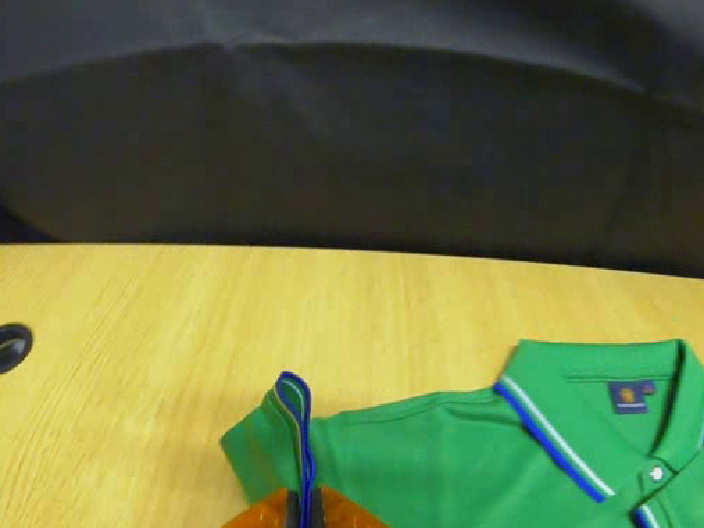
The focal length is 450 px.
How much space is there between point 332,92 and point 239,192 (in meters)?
0.108

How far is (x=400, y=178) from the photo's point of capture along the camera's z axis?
31.4cm

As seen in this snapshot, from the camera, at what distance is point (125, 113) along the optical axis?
273mm

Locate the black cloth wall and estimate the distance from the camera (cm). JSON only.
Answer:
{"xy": [317, 129], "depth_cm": 29.1}

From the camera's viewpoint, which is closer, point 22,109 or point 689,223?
point 22,109

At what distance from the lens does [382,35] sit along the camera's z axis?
25.3 cm

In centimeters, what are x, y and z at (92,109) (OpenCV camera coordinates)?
(-18.4, -13.6, 26.8)

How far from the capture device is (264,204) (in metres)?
0.325

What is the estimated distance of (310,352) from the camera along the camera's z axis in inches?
10.01

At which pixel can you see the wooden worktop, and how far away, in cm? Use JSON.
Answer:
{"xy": [53, 463], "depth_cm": 16.7}

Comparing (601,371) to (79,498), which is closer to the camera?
(79,498)

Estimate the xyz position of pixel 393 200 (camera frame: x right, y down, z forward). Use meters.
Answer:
(0.031, -0.053, 0.325)

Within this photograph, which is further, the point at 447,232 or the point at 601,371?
the point at 447,232

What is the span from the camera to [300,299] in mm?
294

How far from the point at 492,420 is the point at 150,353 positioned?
0.662 feet

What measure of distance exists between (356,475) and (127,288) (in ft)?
0.716

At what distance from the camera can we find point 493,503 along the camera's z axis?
172 mm

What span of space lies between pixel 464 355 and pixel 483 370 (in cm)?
1.7

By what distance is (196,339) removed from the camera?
0.254 metres
